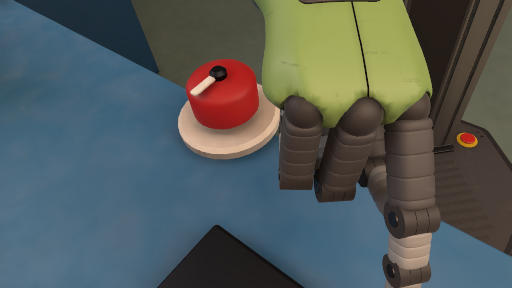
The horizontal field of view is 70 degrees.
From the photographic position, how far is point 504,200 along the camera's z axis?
0.809m

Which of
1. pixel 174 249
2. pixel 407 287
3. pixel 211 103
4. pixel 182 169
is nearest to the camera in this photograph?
pixel 407 287

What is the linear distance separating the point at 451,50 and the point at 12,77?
71.6cm

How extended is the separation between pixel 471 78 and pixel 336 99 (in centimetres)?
74.6

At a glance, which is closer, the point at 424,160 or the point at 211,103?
the point at 424,160

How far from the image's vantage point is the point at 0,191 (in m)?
0.352

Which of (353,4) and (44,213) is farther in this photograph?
(44,213)

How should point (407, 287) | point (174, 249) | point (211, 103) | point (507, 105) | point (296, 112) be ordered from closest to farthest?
1. point (296, 112)
2. point (407, 287)
3. point (174, 249)
4. point (211, 103)
5. point (507, 105)

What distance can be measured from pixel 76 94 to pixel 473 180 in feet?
2.761

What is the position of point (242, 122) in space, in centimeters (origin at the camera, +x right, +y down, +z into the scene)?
(-1.2, -2.0, 33.9)

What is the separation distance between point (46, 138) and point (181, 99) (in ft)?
0.488

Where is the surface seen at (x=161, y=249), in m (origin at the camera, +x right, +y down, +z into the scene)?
(-0.075, 0.084, 0.292)

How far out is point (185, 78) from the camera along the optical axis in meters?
1.638

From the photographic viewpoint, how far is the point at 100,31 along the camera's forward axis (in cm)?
138.1

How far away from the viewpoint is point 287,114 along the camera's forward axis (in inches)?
5.41

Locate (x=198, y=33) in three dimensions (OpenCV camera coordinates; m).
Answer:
(-0.292, -0.562, 1.862)

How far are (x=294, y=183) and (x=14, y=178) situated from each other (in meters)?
0.319

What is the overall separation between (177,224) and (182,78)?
4.621 ft

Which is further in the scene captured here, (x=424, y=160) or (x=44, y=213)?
(x=44, y=213)

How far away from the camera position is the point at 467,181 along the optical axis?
850mm

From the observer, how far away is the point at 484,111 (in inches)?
51.57

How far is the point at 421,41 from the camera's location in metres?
0.660

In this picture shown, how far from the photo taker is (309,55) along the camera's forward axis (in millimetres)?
133
